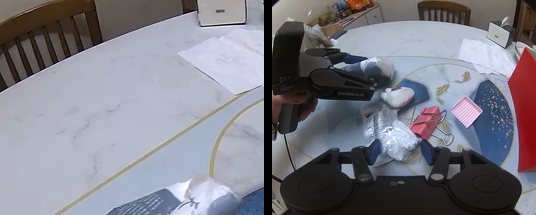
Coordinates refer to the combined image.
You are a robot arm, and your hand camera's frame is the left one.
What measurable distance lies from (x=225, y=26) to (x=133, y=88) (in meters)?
0.244

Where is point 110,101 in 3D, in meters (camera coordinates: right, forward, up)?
(-0.025, 0.342, 0.007)

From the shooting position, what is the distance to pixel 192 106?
0.298m

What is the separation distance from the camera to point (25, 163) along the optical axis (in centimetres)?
28.1

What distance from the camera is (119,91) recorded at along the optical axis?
0.357 meters

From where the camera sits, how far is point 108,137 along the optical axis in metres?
0.285

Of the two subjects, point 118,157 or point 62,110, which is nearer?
point 118,157

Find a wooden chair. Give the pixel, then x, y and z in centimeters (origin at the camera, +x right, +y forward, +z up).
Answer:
[43, 36], at (-33.8, 105.5, 27.8)

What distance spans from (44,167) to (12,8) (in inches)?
34.97

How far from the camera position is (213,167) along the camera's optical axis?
22.3cm

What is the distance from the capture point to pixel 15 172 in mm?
273

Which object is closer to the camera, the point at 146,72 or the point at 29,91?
the point at 146,72

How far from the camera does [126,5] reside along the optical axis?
1211 mm

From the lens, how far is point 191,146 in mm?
249

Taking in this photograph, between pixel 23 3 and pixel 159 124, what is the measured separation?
91.0 cm

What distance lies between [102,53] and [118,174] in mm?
281

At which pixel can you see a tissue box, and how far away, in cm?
(219, 3), 47.3 cm

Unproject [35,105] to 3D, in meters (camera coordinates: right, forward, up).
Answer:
(-0.130, 0.380, 0.006)

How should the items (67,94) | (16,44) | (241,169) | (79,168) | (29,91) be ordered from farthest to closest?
1. (16,44)
2. (29,91)
3. (67,94)
4. (79,168)
5. (241,169)
